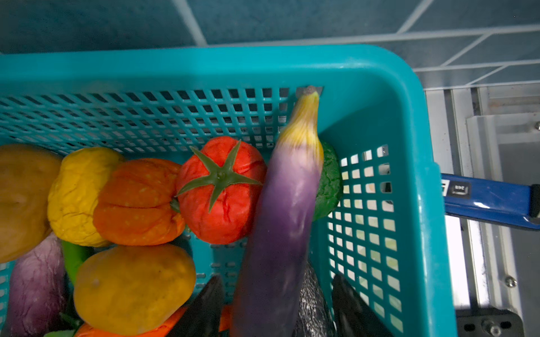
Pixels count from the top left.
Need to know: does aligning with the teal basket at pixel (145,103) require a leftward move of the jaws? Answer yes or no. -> yes
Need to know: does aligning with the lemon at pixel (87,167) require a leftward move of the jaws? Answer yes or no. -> yes
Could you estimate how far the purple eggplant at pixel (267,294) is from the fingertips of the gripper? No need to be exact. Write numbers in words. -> two centimetres
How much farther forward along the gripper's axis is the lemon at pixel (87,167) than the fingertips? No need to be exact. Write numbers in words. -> eight centimetres
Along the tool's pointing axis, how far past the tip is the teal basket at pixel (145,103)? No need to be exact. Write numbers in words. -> seven centimetres
